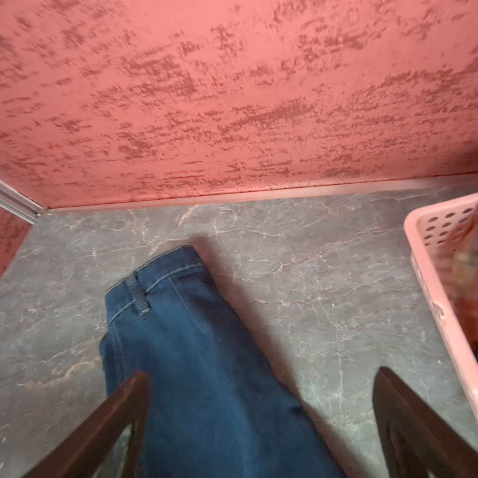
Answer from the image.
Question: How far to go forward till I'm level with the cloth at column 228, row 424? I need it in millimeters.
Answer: 102 mm.

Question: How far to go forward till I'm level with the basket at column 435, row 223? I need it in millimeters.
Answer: 172 mm.

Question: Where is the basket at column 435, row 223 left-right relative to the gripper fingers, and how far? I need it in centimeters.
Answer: 17.6 cm right.

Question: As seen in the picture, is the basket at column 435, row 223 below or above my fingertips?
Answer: Above.

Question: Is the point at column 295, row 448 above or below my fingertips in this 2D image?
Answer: Below.

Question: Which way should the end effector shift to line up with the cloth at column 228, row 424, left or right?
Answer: Left.

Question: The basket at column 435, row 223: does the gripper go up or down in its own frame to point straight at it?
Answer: Down.

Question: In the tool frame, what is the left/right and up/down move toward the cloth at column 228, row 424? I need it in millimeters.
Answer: 26 mm left, 201 mm down.

